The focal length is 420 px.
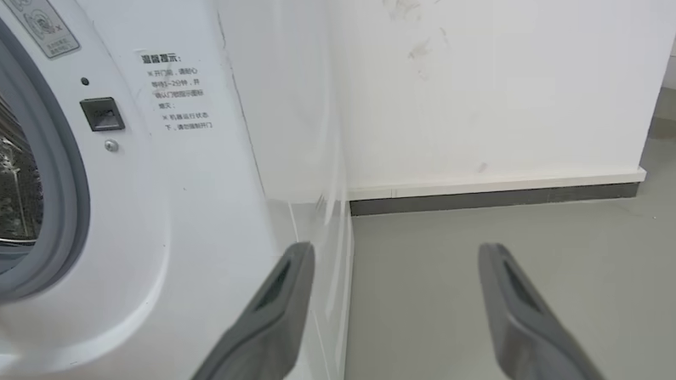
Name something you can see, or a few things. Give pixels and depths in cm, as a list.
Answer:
- scuffed white wall [485,57]: 82.1 cm

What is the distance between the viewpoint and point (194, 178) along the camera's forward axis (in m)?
0.305

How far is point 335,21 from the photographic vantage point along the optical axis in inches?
32.67

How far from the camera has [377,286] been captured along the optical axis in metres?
0.810

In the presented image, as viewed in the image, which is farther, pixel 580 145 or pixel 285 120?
pixel 580 145

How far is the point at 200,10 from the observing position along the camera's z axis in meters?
0.251

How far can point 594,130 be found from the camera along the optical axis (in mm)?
860

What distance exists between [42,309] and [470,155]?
791mm

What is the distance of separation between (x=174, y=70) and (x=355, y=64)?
2.087 ft

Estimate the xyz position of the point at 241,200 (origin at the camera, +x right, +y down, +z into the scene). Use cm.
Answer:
(-6.9, 0.8, 31.2)

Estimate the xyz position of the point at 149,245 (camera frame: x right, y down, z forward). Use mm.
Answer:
(-155, 46, 364)

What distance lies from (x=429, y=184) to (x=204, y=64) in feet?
2.495

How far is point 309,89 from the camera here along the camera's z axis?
1.735 feet

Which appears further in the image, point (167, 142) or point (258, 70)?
point (258, 70)

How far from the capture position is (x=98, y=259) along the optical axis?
0.381 metres

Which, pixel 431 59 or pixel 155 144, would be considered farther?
pixel 431 59

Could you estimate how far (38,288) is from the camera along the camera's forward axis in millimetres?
402

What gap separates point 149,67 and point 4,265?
1.001 ft
